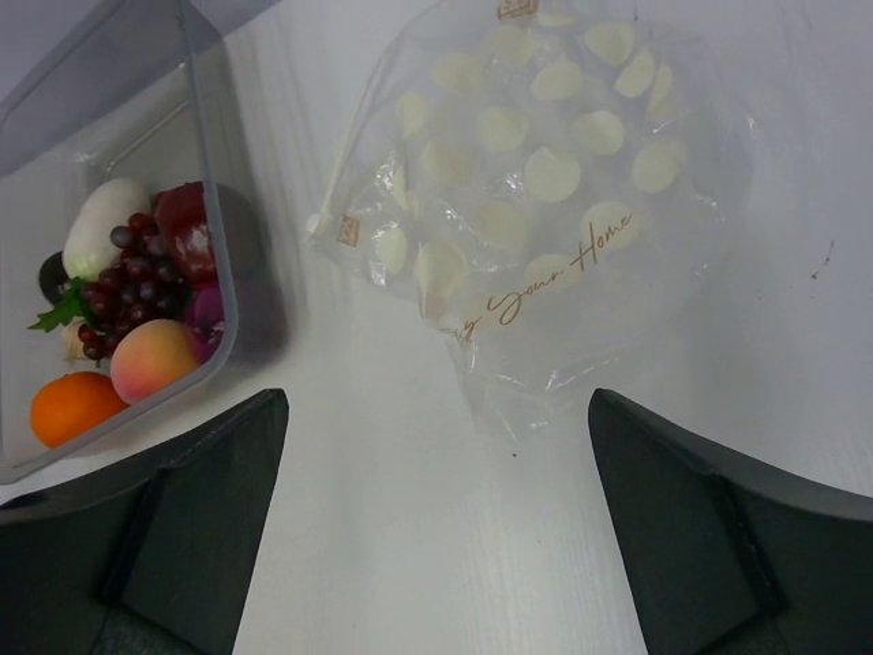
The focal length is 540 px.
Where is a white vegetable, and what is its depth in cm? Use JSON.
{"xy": [89, 251], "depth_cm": 48.0}
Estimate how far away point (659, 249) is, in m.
0.324
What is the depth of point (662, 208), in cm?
32.8
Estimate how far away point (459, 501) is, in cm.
35.2
